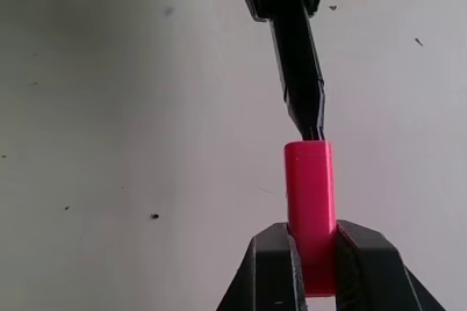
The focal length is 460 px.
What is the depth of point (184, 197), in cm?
15.0
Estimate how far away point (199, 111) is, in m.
0.163
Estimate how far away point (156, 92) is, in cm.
16.3
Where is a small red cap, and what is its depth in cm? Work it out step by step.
Position in the image: (308, 203)
Edges: (307, 140), (316, 295)
Apparent size = √((316 − 307)² + (295 − 140)²) = 155 px
True size ≈ 3.3 cm
Depth = focal length × true size ÷ apparent size = 460 × 3.3 ÷ 155 = 9.8 cm
